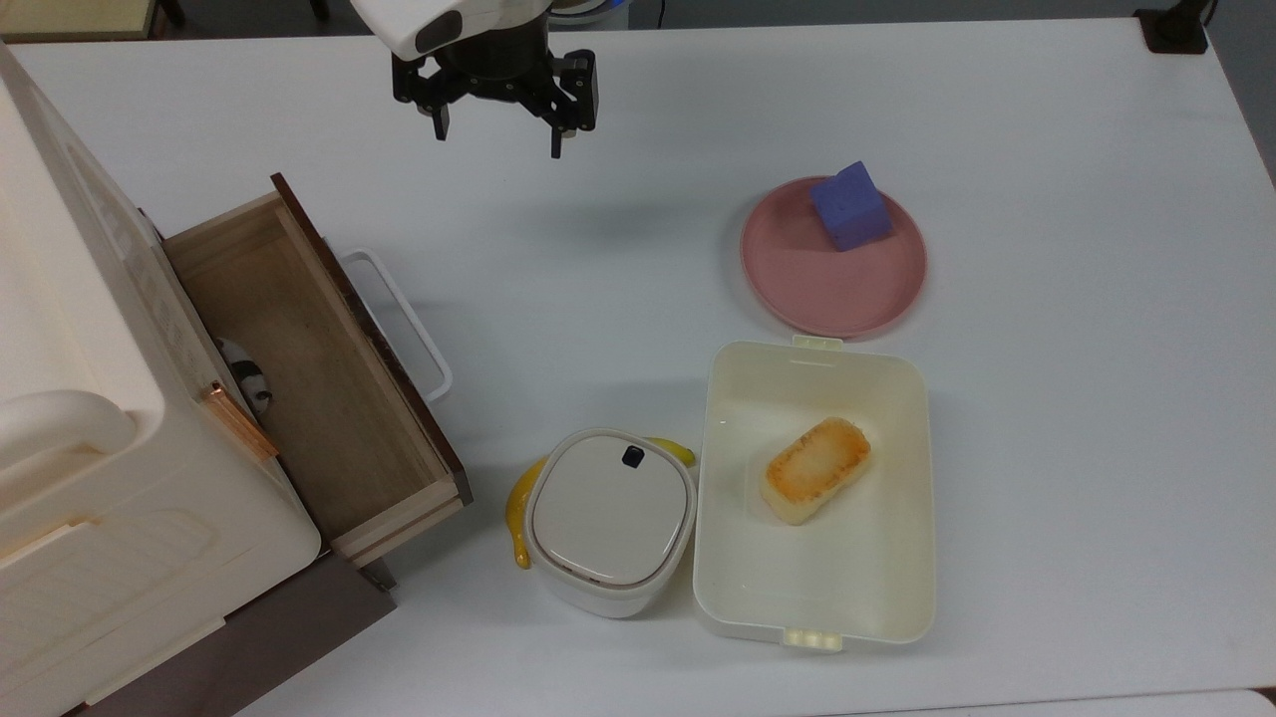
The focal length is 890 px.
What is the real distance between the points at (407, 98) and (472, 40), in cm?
11.9
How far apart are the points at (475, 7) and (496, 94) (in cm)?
13.1
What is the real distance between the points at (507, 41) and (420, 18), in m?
0.073
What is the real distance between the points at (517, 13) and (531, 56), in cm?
5.5
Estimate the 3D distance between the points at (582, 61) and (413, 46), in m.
0.144
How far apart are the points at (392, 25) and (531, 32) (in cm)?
10.0
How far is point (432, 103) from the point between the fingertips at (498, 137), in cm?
6.7
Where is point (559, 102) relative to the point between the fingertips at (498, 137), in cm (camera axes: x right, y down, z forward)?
5.2, -1.8, -3.8
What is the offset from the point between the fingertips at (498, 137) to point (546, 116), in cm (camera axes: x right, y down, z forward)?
4.4, -0.3, -5.3
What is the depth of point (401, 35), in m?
0.507
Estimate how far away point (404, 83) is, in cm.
64.8
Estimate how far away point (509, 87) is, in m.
0.628
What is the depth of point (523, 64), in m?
0.594
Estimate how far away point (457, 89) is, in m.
0.640
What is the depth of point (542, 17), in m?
0.577
